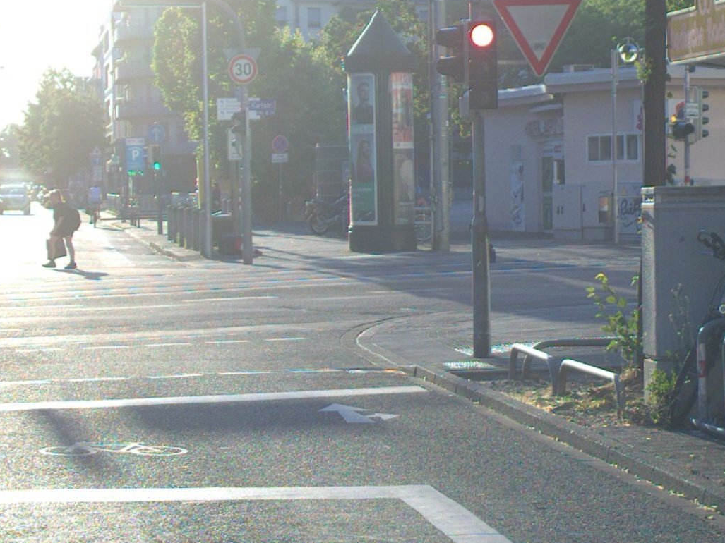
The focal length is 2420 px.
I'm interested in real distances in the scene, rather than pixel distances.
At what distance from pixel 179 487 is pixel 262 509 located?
0.98 m

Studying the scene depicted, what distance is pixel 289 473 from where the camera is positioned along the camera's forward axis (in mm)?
13502

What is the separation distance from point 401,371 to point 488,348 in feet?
6.42

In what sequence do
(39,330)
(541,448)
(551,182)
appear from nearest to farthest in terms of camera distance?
(541,448), (39,330), (551,182)

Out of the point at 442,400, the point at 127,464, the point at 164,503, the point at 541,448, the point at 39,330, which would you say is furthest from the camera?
the point at 39,330

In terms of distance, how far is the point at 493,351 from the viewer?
2297cm

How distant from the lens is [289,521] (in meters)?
11.5

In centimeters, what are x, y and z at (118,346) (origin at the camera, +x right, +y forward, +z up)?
(-246, 2446, -75)

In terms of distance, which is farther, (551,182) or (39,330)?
(551,182)

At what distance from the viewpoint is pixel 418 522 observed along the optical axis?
450 inches

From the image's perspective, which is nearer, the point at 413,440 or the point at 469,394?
the point at 413,440

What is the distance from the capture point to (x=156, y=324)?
28.2 m

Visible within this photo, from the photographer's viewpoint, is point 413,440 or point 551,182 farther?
point 551,182

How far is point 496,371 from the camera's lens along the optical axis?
65.9 ft

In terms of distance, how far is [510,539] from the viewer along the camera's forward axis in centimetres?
1092

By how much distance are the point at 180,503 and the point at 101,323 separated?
16.2m

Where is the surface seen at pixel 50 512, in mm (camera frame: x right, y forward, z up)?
(-1499, 11676, -1152)

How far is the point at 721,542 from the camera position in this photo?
10893mm

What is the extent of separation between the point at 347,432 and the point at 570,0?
7346 mm

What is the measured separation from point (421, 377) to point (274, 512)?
9004 millimetres

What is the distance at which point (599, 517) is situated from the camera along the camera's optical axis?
1170 cm

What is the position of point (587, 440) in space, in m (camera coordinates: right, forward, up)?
(1.42, 15.24, -1.06)

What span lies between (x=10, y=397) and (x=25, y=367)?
3.40 meters
